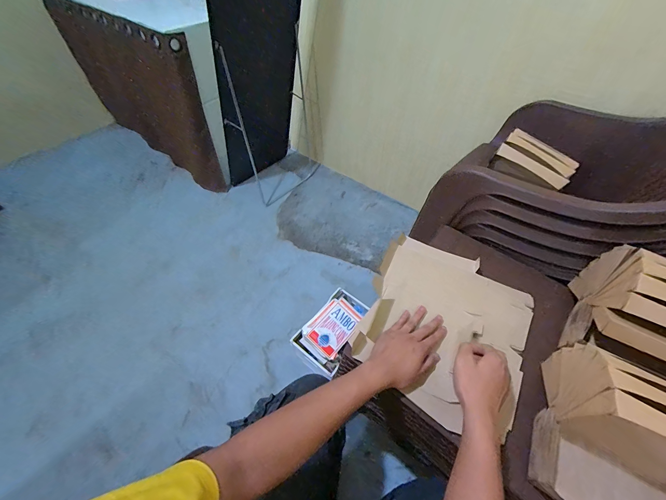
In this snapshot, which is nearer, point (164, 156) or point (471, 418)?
point (471, 418)

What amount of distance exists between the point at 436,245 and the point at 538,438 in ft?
1.396

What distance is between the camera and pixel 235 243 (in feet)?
4.972

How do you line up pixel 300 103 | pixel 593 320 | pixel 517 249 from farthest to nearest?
pixel 300 103, pixel 517 249, pixel 593 320

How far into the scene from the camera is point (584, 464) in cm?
43.9

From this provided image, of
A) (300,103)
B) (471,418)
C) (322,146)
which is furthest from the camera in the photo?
(322,146)

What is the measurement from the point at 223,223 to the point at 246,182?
329 millimetres

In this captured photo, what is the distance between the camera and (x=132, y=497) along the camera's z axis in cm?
26.7

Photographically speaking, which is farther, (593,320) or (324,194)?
(324,194)

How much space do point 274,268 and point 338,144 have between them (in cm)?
85.7

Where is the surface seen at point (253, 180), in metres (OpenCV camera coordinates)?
(-0.479, -0.416, 1.764)

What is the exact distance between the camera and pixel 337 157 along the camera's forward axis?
180.5 cm

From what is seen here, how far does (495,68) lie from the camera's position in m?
1.039

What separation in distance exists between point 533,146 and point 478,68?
0.500 metres

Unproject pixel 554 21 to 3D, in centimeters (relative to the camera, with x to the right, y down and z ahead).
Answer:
(68.9, -71.0, 91.3)

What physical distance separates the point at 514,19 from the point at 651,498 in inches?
48.74

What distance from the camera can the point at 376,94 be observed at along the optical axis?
137.9cm

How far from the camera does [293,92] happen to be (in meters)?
1.548

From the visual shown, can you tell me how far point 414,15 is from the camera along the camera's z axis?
3.653ft

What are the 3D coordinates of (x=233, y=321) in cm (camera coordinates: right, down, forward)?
(-44.3, 31.9, 130.3)

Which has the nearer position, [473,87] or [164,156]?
[473,87]

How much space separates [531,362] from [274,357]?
91.2 centimetres

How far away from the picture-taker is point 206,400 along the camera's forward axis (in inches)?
46.41
